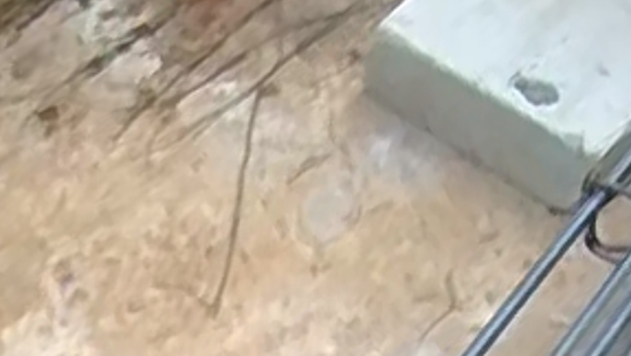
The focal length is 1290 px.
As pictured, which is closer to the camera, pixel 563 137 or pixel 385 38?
pixel 563 137

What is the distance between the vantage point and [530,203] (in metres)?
0.93

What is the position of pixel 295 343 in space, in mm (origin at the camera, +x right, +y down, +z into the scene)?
(-13, 111, 863)

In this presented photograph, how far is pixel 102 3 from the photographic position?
1.12 meters

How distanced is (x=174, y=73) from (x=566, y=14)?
31.9cm

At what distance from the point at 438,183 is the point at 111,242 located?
0.24 m

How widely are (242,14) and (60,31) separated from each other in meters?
0.15

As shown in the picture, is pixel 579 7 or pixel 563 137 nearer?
pixel 563 137

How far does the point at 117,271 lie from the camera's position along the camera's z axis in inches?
36.18

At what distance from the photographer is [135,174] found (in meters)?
0.99

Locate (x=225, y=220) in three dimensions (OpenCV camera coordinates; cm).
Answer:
(-6.5, 3.1, 94.5)

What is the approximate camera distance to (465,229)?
0.93m

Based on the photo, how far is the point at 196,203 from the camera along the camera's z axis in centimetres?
96.2

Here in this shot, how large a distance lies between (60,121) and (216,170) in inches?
5.31

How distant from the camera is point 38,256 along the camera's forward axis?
936mm

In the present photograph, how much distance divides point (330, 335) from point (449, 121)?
0.629 feet

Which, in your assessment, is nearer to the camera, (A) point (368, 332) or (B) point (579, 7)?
(A) point (368, 332)

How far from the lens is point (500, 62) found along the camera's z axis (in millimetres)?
942

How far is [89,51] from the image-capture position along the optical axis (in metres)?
1.08

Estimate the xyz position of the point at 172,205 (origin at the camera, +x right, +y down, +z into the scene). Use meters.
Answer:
(-0.104, 0.020, 0.963)

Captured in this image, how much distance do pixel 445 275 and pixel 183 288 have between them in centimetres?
18.2
